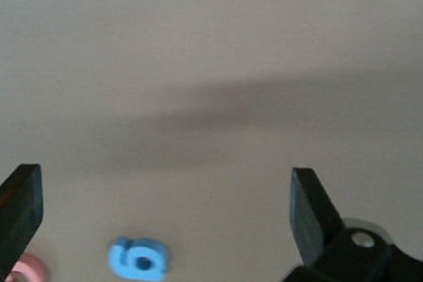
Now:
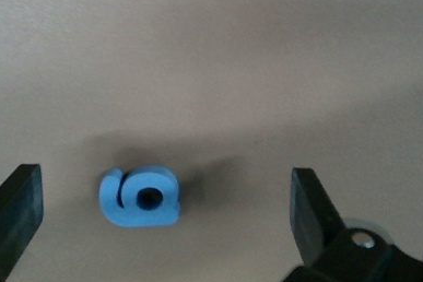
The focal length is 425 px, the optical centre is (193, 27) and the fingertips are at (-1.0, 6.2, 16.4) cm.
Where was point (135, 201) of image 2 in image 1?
[134, 263]
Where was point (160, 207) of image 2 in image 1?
[151, 270]
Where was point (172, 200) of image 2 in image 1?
[160, 267]
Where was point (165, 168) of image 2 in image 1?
[158, 243]
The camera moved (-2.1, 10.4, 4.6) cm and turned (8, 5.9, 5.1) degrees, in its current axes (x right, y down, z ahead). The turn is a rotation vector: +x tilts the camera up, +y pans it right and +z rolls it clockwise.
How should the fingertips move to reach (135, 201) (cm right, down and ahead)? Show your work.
Match in image 1: (134, 263)
Lens distortion: small
Without the rotation = (134, 263) rotated by (-8, -5.9, -5.1) degrees = (107, 360)
Parallax in y = 360 - 201 = 159 px
Pixels from centre = 360 - 27 = 333 px
Depth = (focal length * move down - pixels from centre * move ahead) / parallax = (425 * 10.4 - 333 * 4.6) / 159 = (4420 - 1531.8) / 159 = 2888.2 / 159 = 18.2 cm
Right of the camera = (x - centre x) * depth / focal length = (135 - 193) * 18.2 / 425 = -2.5 cm
Down from the camera = (y - centre y) * depth / focal length = (201 - 27) * 18.2 / 425 = 7.5 cm
From the fingertips = (right, down, depth) - fingertips = (-2.5, 7.5, 18.2) - (-1.0, 6.2, 16.4) = (-1.5, 1.3, 1.8) cm
Would closing now pinch that exact spot? no
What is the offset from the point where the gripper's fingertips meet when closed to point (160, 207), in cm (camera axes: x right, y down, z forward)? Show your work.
Match in image 1: (151, 270)
Lens distortion: small
Without the rotation = (151, 270) rotated by (-8, -5.9, -5.1) degrees = (127, 366)
Parallax in y = 366 - 207 = 159 px
Pixels from centre = 366 - 27 = 339 px
Depth = (focal length * move down - pixels from centre * move ahead) / parallax = (425 * 10.4 - 339 * 4.6) / 159 = (4420 - 1559.4) / 159 = 2860.6 / 159 = 18.0 cm
Right of the camera = (x - centre x) * depth / focal length = (160 - 193) * 18.0 / 425 = -1.4 cm
Down from the camera = (y - centre y) * depth / focal length = (207 - 27) * 18.0 / 425 = 7.6 cm
From the fingertips = (right, down, depth) - fingertips = (-1.4, 7.6, 18.0) - (-1.0, 6.2, 16.4) = (-0.4, 1.4, 1.6) cm
Would closing now pinch that exact spot? maybe
